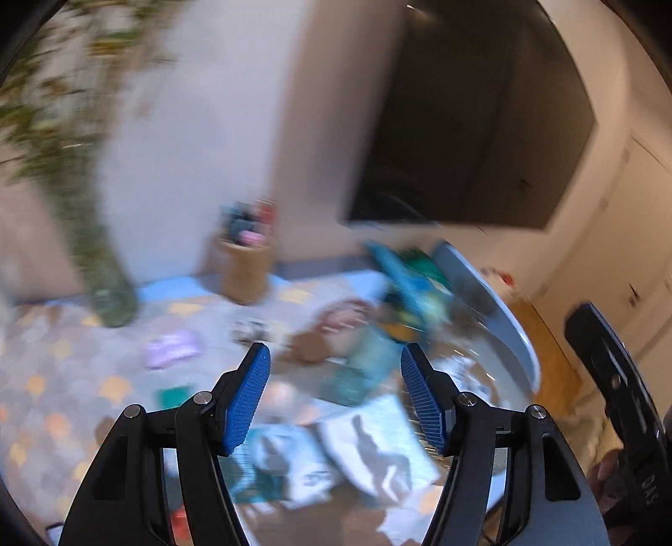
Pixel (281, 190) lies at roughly 387 mm from the camera.
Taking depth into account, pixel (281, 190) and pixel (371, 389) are 330 mm apart.
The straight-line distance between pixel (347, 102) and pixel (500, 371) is 536 mm.
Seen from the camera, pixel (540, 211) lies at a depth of 615 mm.
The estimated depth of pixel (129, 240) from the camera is 314 mm.
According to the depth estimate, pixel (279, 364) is 347 mm from the camera.
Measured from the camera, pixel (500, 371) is 399 mm away.
